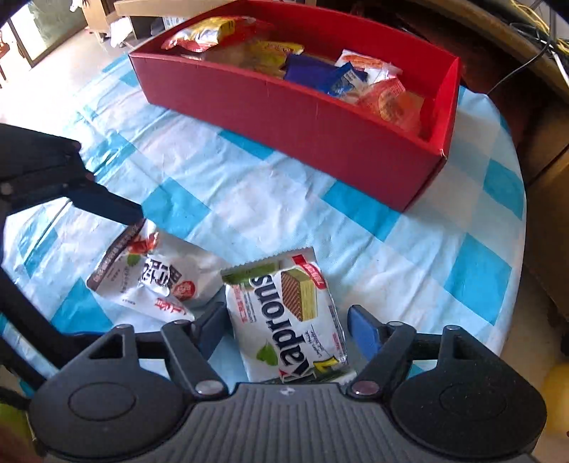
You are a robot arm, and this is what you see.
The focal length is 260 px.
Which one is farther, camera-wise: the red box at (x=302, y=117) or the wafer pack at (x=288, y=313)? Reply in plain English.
The red box is more distant.
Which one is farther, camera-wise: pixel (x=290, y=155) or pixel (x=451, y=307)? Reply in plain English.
Pixel (x=290, y=155) is more distant.
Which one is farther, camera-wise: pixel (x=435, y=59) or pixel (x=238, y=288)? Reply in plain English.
Pixel (x=435, y=59) is more distant.
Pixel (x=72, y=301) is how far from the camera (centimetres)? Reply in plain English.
Estimated at 15.5 cm.
